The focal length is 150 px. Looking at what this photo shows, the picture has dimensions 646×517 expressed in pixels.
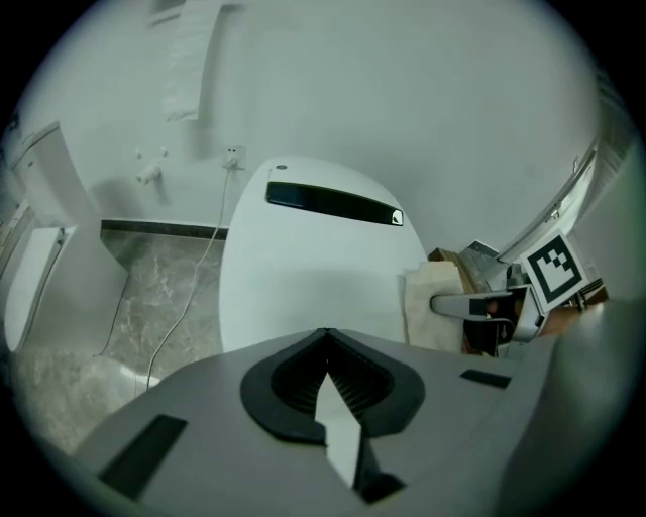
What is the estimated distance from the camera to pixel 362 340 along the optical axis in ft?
0.28

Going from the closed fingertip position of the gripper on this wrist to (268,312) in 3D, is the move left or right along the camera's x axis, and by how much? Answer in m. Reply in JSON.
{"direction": "left", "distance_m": 0.069}

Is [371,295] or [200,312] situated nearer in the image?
[371,295]

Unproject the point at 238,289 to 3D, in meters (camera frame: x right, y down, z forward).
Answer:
(-0.097, 0.036, 0.158)

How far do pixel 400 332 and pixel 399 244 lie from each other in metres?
0.17

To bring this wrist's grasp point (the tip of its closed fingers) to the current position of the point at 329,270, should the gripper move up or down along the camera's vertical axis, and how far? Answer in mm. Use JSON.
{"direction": "up", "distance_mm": 36}

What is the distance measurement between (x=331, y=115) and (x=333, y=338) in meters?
0.53

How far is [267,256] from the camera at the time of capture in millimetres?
188

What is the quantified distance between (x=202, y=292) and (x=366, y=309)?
67.7 centimetres

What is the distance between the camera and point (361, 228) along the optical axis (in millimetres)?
266

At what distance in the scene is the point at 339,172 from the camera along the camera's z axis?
33.6 cm

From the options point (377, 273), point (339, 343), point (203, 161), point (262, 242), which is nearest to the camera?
point (339, 343)

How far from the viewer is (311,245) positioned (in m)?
0.22

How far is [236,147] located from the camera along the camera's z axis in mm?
382

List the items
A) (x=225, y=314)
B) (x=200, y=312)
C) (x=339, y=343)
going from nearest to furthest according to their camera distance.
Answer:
(x=339, y=343)
(x=225, y=314)
(x=200, y=312)

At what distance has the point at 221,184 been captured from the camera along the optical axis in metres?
0.47

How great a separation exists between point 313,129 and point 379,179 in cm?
29.3

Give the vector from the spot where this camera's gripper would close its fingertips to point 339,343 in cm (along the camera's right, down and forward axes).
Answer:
(0.2, 0.0, -2.4)

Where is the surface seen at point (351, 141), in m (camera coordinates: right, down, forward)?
(0.087, -0.365, 0.409)

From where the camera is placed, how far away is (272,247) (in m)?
0.20

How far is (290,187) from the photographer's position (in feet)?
0.77

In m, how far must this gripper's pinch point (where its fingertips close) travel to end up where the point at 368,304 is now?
0.11

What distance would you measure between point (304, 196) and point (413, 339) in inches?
10.97

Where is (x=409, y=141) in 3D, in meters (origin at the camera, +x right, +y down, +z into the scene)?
(0.289, -0.393, 0.402)

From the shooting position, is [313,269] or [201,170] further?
[201,170]

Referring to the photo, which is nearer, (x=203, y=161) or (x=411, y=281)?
(x=411, y=281)

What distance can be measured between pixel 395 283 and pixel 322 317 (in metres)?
0.14
